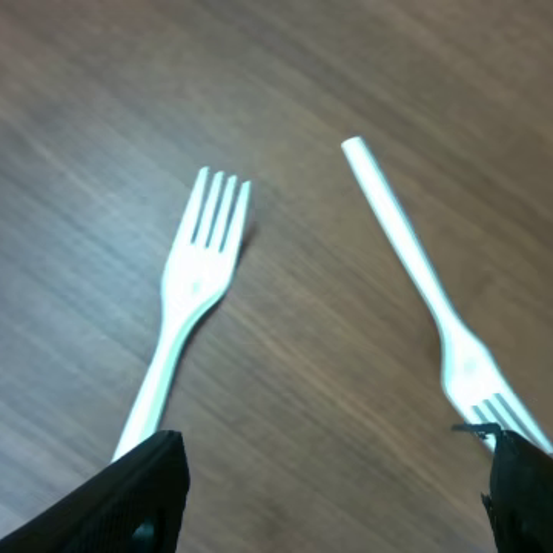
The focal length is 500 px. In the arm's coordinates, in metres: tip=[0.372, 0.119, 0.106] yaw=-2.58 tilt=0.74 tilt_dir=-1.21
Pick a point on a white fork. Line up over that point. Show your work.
White fork: pixel (198, 269)
Where the gripper would land: (286, 432)
Gap right in the picture ≈ -0.040 m
Gap up in the picture ≈ 0.068 m
Picture right, in the arm's axes = (cos(yaw), sin(yaw)) = (cos(-2.58), sin(-2.58)) = (-0.846, -0.533)
Picture up, in the arm's axes = (-sin(yaw), cos(yaw)) = (0.533, -0.846)
Move = gap right × picture right + gap up × picture up = -0.040 × (-0.846, -0.533) + 0.068 × (0.533, -0.846) = (0.070, -0.036) m
Goal = tip + move = (0.372, 0.119) + (0.070, -0.036) = (0.442, 0.083) m
Length of the move = √(0.070² + (-0.036)²) = 0.079 m
Lined up already (within 0.02 m)? 0.079 ≥ 0.02, so no
